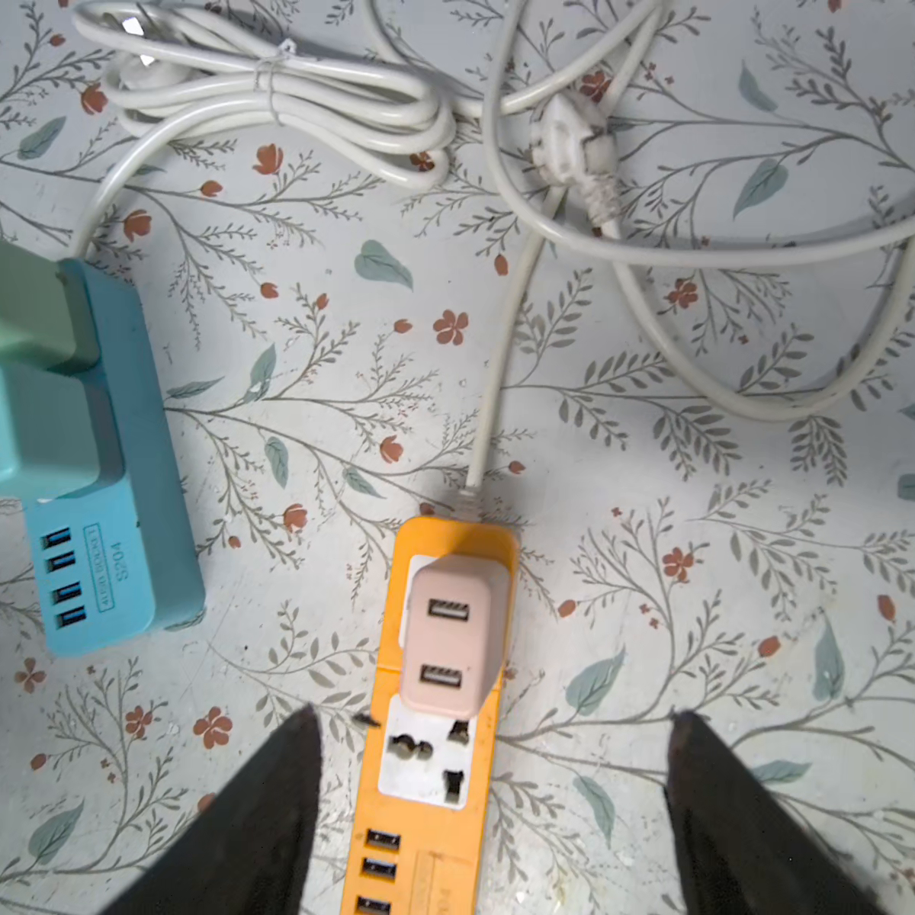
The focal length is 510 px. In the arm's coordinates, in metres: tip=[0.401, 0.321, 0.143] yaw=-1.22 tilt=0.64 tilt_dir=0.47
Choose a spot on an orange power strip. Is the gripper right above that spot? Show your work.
Orange power strip: at (417, 843)
Going straight down, the gripper lands at: (517, 622)
Offset right in the picture ≈ -0.037 m
Offset up in the picture ≈ -0.070 m
Picture right, in the arm's axes = (cos(yaw), sin(yaw)) = (cos(-1.22), sin(-1.22)) = (0.344, -0.939)
Picture up, in the arm's axes = (-sin(yaw), cos(yaw)) = (0.939, 0.344)
Move = offset right * picture right + offset up * picture up = -0.037 * (0.344, -0.939) + (-0.070) * (0.939, 0.344) = (-0.078, 0.011) m
Target = tip + move = (0.401, 0.321) + (-0.078, 0.011) = (0.323, 0.332) m
Length of the move = sqrt((-0.078)^2 + 0.011^2) = 0.079 m
Lined up (within 0.02 m)? 0.079 >= 0.02, so no
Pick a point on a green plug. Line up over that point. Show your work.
Green plug: at (5, 309)
Going straight down, the gripper lands at: (517, 622)
Offset right in the picture ≈ -0.178 m
Offset up in the picture ≈ 0.110 m
Picture right, in the arm's axes = (cos(yaw), sin(yaw)) = (cos(-1.22), sin(-1.22)) = (0.344, -0.939)
Picture up, in the arm's axes = (-sin(yaw), cos(yaw)) = (0.939, 0.344)
Move = offset right * picture right + offset up * picture up = -0.178 * (0.344, -0.939) + 0.110 * (0.939, 0.344) = (0.042, 0.205) m
Target = tip + move = (0.401, 0.321) + (0.042, 0.205) = (0.443, 0.526) m
Length of the move = sqrt(0.042^2 + 0.205^2) = 0.209 m
Lined up before the move (within 0.02 m)? 0.209 >= 0.02, so no
